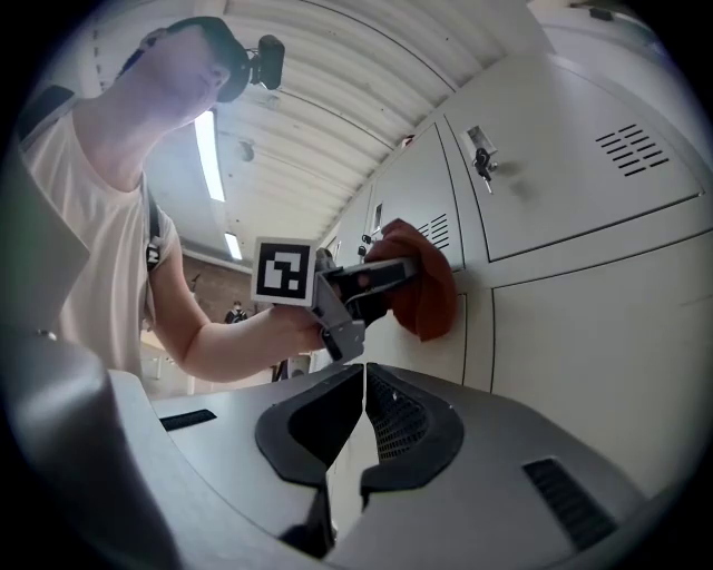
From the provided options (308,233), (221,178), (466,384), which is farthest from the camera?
(308,233)

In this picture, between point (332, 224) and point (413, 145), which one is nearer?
point (413, 145)

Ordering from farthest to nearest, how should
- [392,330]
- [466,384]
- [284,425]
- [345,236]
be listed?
1. [345,236]
2. [392,330]
3. [466,384]
4. [284,425]

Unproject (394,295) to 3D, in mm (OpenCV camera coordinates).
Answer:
(41, 14, 190)

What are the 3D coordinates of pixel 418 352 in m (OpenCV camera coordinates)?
(0.080, 0.095, 0.213)

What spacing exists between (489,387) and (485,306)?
8.3 centimetres

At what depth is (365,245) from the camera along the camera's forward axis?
0.44 m

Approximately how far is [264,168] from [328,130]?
0.91 m

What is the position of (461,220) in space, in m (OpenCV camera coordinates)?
(0.142, -0.086, 0.206)

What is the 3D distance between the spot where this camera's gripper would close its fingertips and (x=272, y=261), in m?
0.12

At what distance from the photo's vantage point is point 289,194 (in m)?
1.95

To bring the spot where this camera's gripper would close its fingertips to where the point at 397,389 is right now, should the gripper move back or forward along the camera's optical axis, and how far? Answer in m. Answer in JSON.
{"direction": "back", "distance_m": 0.033}

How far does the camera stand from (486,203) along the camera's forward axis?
17.5cm

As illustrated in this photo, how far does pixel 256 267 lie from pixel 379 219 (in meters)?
0.35

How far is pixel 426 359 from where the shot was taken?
0.655 ft

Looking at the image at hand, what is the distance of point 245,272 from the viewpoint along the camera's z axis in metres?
4.43

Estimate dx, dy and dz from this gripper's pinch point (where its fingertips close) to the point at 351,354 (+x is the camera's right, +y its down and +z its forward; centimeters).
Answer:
(-0.2, 3.2, 8.3)

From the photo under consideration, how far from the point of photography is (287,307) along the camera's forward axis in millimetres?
185

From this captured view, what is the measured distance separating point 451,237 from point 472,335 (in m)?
0.13

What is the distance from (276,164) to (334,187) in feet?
2.31

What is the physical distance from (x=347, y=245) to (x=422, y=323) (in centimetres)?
46.6

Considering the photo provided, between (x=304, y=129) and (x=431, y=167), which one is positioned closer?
(x=431, y=167)

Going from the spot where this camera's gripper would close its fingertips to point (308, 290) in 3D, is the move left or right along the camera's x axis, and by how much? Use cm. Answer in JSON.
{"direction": "left", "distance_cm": 4.1}

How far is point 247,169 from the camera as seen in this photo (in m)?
1.57

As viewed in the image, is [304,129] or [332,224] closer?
[304,129]

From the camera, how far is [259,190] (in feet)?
6.29

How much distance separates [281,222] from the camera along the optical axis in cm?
257.0
